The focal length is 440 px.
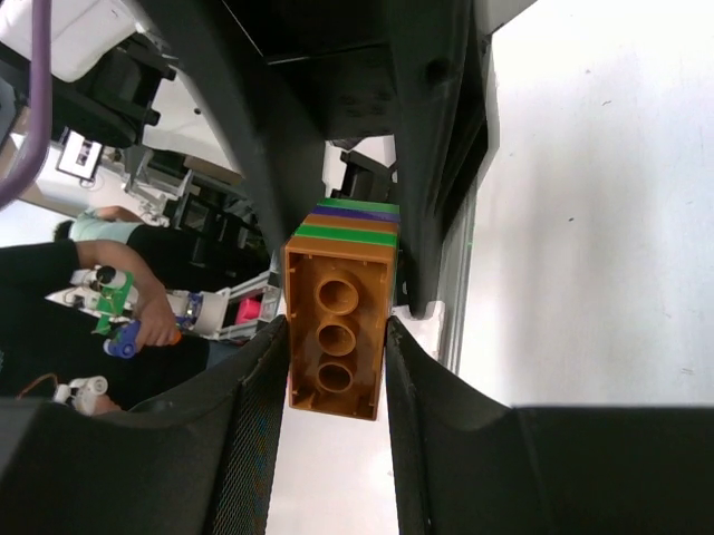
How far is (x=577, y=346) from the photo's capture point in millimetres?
352

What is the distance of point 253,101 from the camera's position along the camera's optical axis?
0.136 meters

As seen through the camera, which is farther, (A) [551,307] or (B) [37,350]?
(B) [37,350]

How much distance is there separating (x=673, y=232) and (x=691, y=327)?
73mm

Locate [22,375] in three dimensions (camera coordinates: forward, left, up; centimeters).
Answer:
(85.6, 66.3, -20.0)

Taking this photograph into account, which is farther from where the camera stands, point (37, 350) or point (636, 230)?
point (37, 350)

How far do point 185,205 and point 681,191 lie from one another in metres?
2.441

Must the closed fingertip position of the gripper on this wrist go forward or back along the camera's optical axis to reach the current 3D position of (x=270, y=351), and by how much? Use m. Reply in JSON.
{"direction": "back", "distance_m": 0.041}

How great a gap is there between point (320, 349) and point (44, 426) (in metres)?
0.111

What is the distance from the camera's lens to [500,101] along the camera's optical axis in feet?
1.747

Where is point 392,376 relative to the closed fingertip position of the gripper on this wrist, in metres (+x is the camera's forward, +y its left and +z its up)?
(-0.036, -0.015, -0.010)

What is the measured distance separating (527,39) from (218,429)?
600 millimetres

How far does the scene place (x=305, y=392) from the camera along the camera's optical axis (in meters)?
0.154

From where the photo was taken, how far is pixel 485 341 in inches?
17.03

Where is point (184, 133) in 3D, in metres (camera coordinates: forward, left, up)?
(0.419, 0.167, 0.136)

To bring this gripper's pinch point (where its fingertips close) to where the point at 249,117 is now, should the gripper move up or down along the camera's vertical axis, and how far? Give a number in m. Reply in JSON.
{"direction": "up", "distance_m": 0.065}

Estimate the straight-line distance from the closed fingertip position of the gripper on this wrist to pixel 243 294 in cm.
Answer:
96.7

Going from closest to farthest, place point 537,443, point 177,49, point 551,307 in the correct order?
1. point 537,443
2. point 177,49
3. point 551,307

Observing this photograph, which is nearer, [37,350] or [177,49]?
[177,49]

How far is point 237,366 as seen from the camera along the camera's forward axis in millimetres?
96

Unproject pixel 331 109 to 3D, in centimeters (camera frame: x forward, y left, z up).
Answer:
(17.2, 1.0, 6.5)

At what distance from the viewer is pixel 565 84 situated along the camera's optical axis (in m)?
0.453

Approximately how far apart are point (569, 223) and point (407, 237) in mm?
312

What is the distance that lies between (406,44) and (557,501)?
10.9 cm

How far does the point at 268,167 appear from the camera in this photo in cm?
14.4

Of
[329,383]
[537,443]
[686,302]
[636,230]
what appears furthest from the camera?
[636,230]

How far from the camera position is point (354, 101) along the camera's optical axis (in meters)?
0.168
